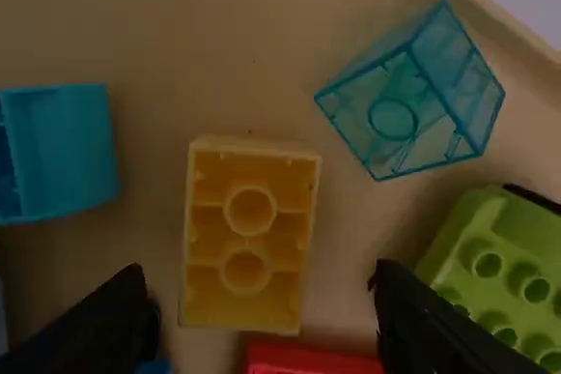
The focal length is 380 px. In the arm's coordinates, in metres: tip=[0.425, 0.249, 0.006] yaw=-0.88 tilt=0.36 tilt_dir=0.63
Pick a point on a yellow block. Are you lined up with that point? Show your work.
Yellow block: at (244, 306)
Going straight down, the gripper lands at: (262, 278)
Error right in the picture ≈ -0.005 m
Error up in the picture ≈ -0.008 m
Picture right, in the arm's axes = (cos(yaw), sin(yaw)) = (cos(-0.88), sin(-0.88)) = (0.637, -0.771)
Picture up, in the arm's axes = (-sin(yaw), cos(yaw)) = (0.771, 0.637)
Move = error right * picture right + error up * picture up = -0.005 * (0.637, -0.771) + (-0.008) * (0.771, 0.637) = (-0.009, -0.001) m
Goal = tip + move = (0.425, 0.249) + (-0.009, -0.001) = (0.416, 0.248) m
Length of the move = sqrt((-0.009)^2 + (-0.001)^2) = 0.009 m
Lined up (within 0.02 m)? 0.009 < 0.02, so yes
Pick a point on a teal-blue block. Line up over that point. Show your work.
Teal-blue block: at (64, 152)
Going straight down, the gripper lands at: (262, 278)
Error right in the picture ≈ -0.049 m
Error up in the picture ≈ 0.034 m
Picture right, in the arm's axes = (cos(yaw), sin(yaw)) = (cos(-0.88), sin(-0.88)) = (0.637, -0.771)
Picture up, in the arm's axes = (-sin(yaw), cos(yaw)) = (0.771, 0.637)
Move = error right * picture right + error up * picture up = -0.049 * (0.637, -0.771) + 0.034 * (0.771, 0.637) = (-0.005, 0.059) m
Goal = tip + move = (0.425, 0.249) + (-0.005, 0.059) = (0.420, 0.308) m
Length of the move = sqrt((-0.005)^2 + 0.059^2) = 0.059 m
Lined up to begin with (within 0.02 m)? 0.059 >= 0.02, so no
